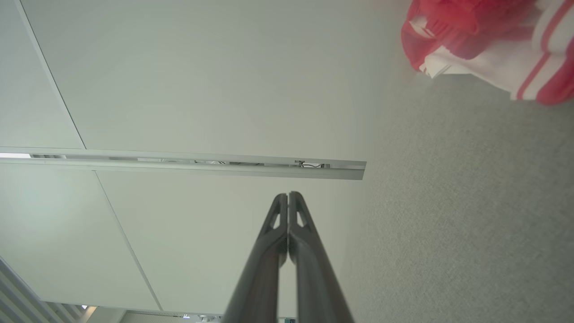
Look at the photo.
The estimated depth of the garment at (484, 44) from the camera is 14.4 centimetres.
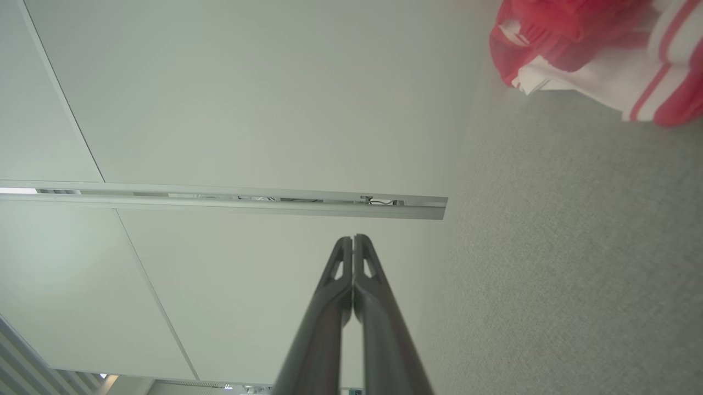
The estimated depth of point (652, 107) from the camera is 11.9 centimetres.
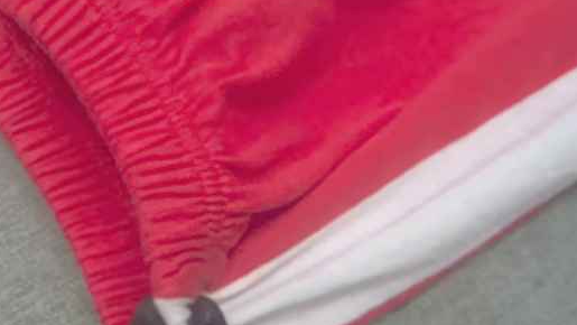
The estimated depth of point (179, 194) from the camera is 10.5 centimetres.
